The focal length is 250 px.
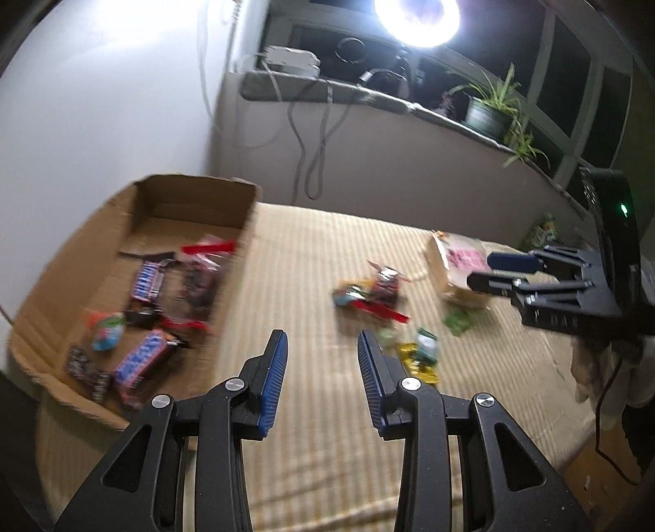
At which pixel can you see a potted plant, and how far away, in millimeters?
[491, 110], 526 millimeters

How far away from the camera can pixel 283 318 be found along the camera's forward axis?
220 mm

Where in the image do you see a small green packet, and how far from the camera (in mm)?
[460, 321], 260 mm

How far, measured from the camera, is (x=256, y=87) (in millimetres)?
468

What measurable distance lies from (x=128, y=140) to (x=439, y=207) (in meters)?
0.789

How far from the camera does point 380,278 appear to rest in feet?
0.785

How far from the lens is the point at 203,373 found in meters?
0.114

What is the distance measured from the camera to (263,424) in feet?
0.214

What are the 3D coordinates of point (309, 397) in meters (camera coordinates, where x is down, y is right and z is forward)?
(0.094, -0.010, 0.171)

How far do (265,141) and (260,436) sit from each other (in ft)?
2.134

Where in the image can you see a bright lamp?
[417, 16]

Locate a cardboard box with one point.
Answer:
(37,315)

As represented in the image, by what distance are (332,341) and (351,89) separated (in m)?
0.569

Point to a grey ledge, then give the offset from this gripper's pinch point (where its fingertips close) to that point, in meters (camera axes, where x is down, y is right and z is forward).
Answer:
(409, 107), offset (-0.451, 0.221, 0.379)

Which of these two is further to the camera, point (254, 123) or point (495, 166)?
point (495, 166)

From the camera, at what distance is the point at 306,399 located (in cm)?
16.9

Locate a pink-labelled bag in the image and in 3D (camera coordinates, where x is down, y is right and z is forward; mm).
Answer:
(458, 266), at (-6, 173, 288)

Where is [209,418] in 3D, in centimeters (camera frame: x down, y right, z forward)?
(4.2, -3.3, 5.9)

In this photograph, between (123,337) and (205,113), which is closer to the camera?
(123,337)

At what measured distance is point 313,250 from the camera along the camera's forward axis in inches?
11.71

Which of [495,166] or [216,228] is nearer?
[216,228]

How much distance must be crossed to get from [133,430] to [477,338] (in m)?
0.311

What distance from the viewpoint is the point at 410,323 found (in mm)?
247
